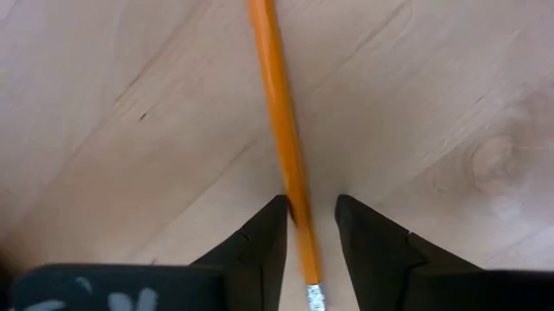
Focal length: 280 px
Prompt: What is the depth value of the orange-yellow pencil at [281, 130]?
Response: 8.8 cm

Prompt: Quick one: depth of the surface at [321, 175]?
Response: 9.2 cm

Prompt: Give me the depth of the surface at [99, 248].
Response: 10.7 cm

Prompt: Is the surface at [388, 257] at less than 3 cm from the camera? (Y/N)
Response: N

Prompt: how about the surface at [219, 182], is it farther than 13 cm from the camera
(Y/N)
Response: N

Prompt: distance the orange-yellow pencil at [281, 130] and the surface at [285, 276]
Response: 5.4 cm

